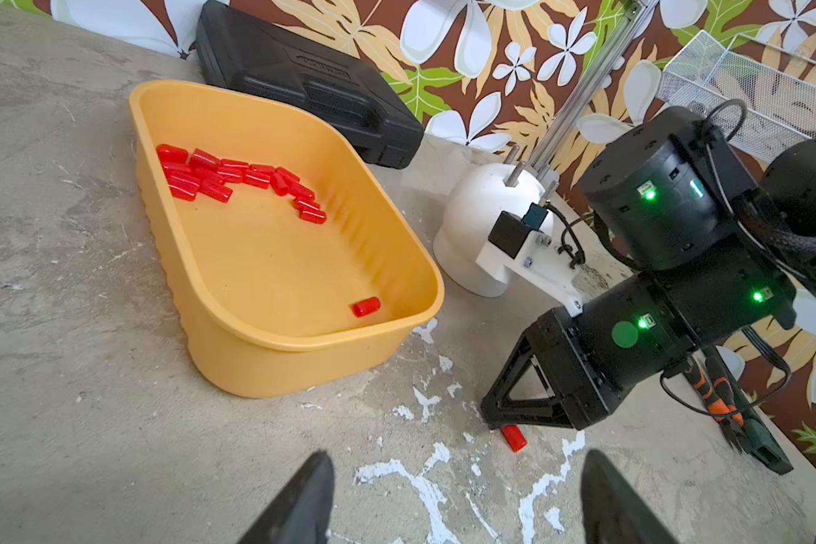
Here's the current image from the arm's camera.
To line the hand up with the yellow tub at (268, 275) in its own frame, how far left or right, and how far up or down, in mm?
Left: 144 mm / down: 71 mm.
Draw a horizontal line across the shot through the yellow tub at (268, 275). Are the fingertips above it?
No.
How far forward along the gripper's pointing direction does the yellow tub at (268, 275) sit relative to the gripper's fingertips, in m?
0.201 m.
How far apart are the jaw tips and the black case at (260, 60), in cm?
44.4 cm.
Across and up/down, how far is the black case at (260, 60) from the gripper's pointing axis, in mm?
Left: 205 mm / up: 53 mm.
